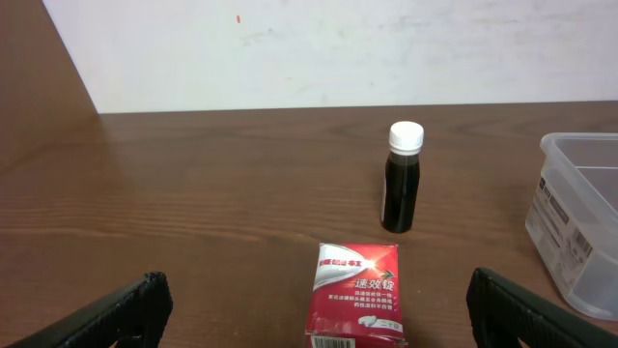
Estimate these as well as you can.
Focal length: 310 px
Is the white printed sticker found on the right side of the jaws from the camera's view? (yes/no)
Answer: yes
Camera distance of the white printed sticker?
Answer: Roughly 9.9 inches.
